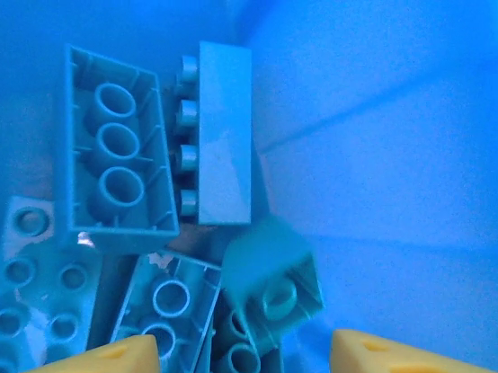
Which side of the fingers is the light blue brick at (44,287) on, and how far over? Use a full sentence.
For the fingers to line up with the light blue brick at (44,287), the hand should shift 66 millimetres left.
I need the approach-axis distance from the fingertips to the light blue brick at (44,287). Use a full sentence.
Ignoring sideways offset, the light blue brick at (44,287) is ahead of the fingertips along the gripper's axis by 26 millimetres.
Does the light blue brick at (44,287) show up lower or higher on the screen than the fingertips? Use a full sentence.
The light blue brick at (44,287) is higher in the photo.
